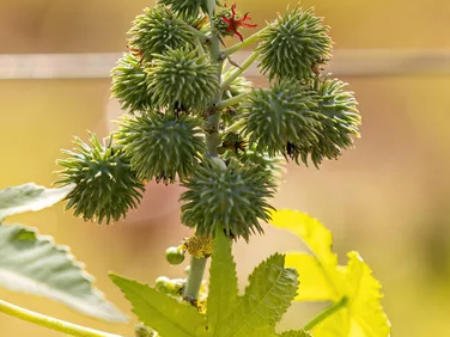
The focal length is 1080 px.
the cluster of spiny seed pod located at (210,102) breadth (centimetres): 7.8
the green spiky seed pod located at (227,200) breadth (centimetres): 2.4
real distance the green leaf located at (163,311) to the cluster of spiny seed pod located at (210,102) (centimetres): 5.8
